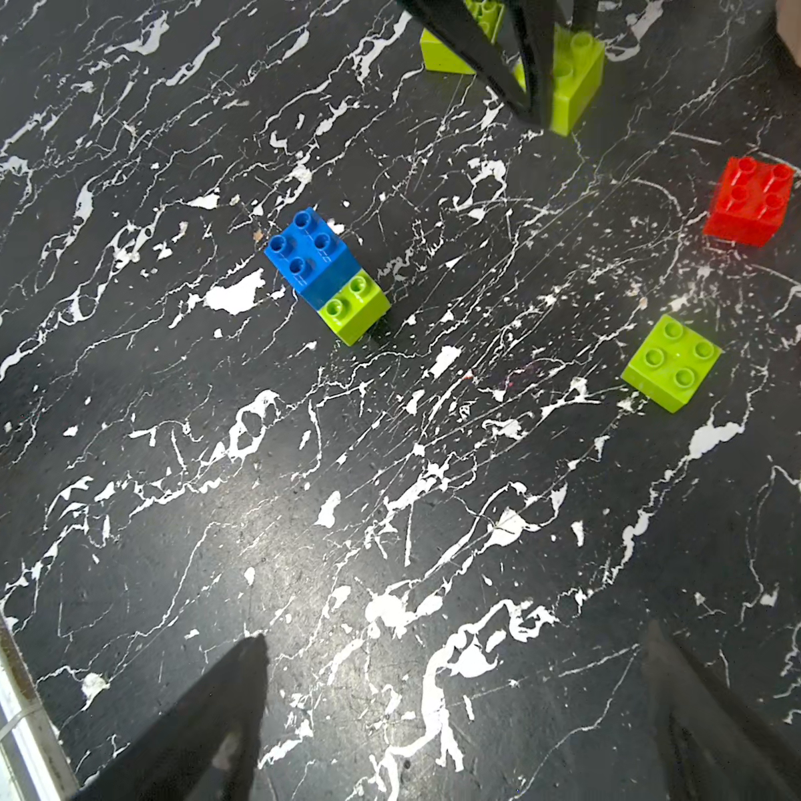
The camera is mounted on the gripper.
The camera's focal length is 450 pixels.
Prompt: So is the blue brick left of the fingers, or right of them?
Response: left

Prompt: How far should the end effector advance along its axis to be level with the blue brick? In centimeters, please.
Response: 16.0

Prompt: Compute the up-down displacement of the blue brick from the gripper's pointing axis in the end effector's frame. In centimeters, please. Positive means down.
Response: -5.2

